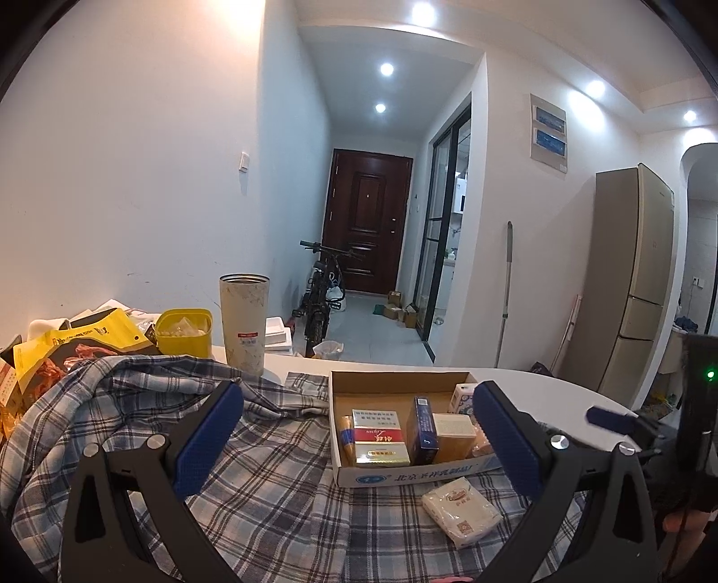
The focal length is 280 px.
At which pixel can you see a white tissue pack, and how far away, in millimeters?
[462, 511], 193 millimeters

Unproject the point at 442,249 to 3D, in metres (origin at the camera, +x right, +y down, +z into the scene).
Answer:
(0.777, -0.497, 2.446)

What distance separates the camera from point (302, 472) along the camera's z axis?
25.8 centimetres

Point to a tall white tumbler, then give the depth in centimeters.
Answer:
(242, 323), 39.0 centimeters

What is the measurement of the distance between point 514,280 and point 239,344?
155.0cm

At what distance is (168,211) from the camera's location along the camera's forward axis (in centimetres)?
67.1

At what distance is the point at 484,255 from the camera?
1.43 m

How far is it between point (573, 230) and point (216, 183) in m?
2.03

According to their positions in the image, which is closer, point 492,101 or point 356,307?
point 492,101

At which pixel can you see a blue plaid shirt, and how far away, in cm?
[269, 471], 24.8 cm

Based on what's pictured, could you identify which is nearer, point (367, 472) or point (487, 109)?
point (367, 472)

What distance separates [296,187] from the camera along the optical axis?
215.4 cm

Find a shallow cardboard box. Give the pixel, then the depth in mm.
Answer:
(404, 478), 245 mm

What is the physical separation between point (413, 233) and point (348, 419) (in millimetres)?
3414

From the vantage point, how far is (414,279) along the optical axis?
3274mm

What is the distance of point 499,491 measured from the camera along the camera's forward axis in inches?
9.27

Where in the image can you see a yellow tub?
(185, 332)

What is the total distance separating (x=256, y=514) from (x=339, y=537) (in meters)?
0.08

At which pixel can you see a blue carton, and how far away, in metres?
(422, 428), 0.281 metres

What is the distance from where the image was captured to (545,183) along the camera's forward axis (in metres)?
1.30

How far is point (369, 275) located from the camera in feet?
13.67

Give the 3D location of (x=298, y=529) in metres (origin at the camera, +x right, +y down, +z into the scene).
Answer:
(-0.054, 0.203, 0.181)

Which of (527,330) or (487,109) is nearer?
(487,109)
